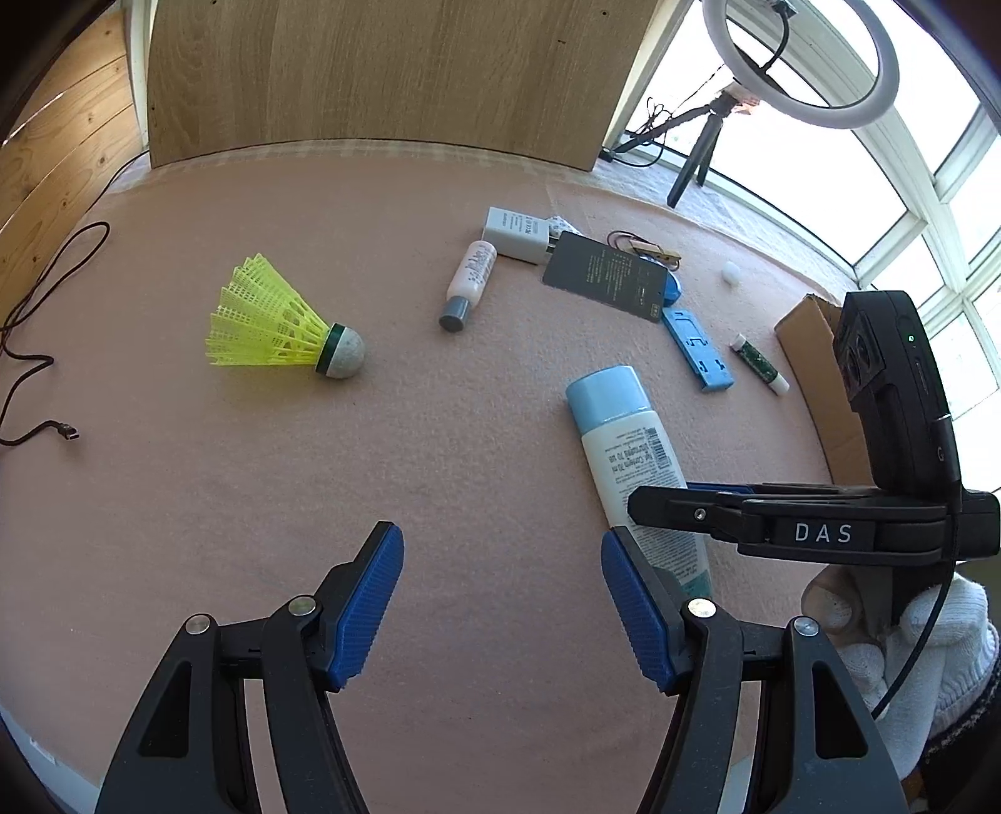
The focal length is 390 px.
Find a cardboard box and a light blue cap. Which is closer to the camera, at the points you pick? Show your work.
Cardboard box: pixel (804, 332), depth ≈ 29.5 cm
Light blue cap: pixel (610, 394), depth ≈ 19.7 cm
Comparison: 19.7 < 29.5
Closer to the camera: light blue cap
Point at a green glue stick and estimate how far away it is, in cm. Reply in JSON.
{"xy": [756, 360], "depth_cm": 28.3}
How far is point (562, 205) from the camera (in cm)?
32.0
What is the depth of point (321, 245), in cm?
22.8
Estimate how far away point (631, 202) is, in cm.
36.4
